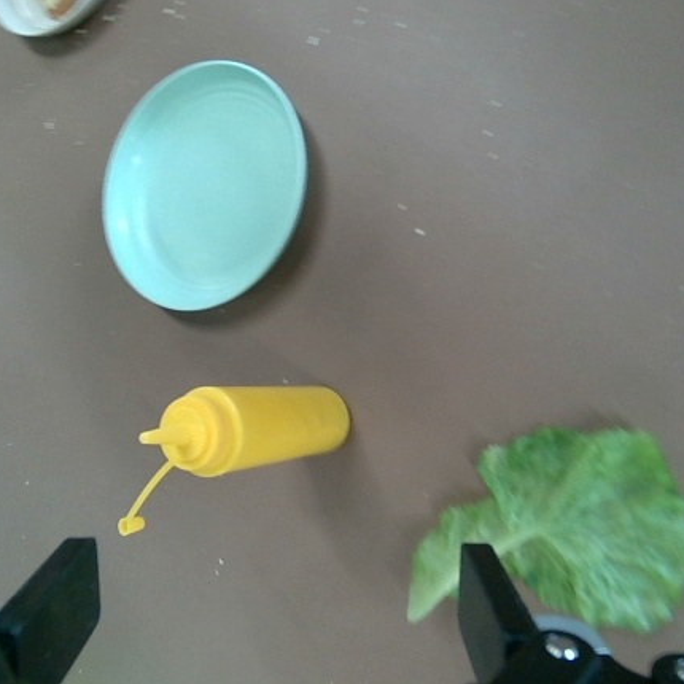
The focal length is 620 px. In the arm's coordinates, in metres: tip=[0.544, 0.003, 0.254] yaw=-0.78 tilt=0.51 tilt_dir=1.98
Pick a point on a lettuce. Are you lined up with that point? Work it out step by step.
Lettuce: pixel (576, 527)
Going straight down, the gripper lands at: (488, 449)
Offset right in the image ≈ 0.051 m
Offset up in the image ≈ -0.039 m
Image right, in the arm's axes = (cos(yaw), sin(yaw)) = (cos(-0.78), sin(-0.78)) = (0.711, -0.703)
Image up, in the arm's axes = (-sin(yaw), cos(yaw)) = (0.703, 0.711)
Move = offset right * image right + offset up * image up = 0.051 * (0.711, -0.703) + (-0.039) * (0.703, 0.711) = (0.009, -0.064) m
Target = tip + move = (0.544, 0.003) + (0.009, -0.064) = (0.553, -0.061) m
Distance to move = sqrt(0.009^2 + (-0.064)^2) = 0.065 m
Lined up (within 0.02 m)? 0.065 >= 0.02, so no
